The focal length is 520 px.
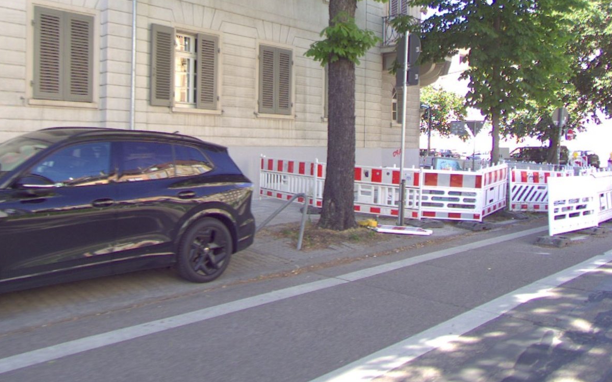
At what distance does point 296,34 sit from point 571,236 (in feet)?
25.6

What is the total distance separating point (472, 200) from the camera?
14.6 metres

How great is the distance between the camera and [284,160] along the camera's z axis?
1175cm

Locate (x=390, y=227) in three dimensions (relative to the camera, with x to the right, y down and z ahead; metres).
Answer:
(1.40, 0.59, 9.16)

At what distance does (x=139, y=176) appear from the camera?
5432 mm

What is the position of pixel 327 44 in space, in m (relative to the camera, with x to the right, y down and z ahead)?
(0.35, -2.30, 8.39)

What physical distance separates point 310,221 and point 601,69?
31.0 meters

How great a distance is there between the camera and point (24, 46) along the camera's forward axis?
8.70 meters

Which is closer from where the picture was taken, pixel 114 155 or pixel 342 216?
pixel 114 155

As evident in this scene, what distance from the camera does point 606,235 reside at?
10043mm

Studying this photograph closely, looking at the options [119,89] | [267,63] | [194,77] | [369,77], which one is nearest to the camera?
[119,89]

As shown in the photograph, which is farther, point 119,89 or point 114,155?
point 119,89

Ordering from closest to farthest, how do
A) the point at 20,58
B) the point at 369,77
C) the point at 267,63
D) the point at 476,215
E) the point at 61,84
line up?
the point at 20,58 < the point at 61,84 < the point at 476,215 < the point at 267,63 < the point at 369,77

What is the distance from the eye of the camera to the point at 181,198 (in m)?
5.39

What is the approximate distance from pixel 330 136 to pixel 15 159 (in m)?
5.39

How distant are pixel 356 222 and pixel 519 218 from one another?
502 cm

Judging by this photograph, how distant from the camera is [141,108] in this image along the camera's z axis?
34.0 ft

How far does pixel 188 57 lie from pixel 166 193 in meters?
7.09

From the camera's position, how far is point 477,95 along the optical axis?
1330 centimetres

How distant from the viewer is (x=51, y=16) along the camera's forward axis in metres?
9.04

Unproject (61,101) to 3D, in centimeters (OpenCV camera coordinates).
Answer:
(-466, -163, 926)

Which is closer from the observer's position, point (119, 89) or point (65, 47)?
point (65, 47)

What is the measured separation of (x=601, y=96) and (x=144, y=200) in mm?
35231
